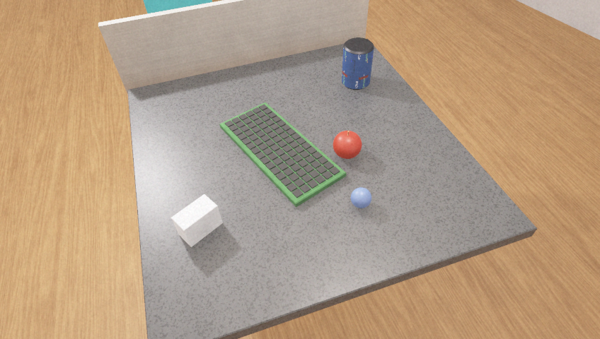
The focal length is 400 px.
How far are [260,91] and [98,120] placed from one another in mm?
1501

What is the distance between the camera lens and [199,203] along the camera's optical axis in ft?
2.398

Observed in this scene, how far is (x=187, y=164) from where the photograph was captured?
874mm

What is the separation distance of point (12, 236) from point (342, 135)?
1579mm

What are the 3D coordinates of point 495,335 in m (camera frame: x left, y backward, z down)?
(-0.657, -1.349, 0.557)

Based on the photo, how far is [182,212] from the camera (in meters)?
0.717

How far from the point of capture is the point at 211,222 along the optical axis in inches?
29.08

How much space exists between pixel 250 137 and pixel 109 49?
0.451m

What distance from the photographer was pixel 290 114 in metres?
0.978

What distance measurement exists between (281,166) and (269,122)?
0.143 meters

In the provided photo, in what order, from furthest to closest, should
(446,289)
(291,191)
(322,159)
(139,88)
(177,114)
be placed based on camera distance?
(446,289)
(139,88)
(177,114)
(322,159)
(291,191)

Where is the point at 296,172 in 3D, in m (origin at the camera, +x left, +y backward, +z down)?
(0.007, -0.825, 0.007)

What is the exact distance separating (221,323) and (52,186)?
5.271 feet

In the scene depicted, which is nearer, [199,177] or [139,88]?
[199,177]

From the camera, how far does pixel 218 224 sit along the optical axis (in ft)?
2.485

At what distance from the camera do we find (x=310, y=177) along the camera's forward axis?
2.674 ft

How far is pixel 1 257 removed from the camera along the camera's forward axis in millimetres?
1614

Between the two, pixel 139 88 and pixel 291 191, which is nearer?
pixel 291 191

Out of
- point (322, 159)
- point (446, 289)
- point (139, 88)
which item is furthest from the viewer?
point (446, 289)

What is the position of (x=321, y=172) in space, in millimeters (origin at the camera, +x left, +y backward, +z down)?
(-44, -823, 7)

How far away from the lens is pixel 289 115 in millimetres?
975

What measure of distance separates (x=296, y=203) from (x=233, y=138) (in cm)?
23.9
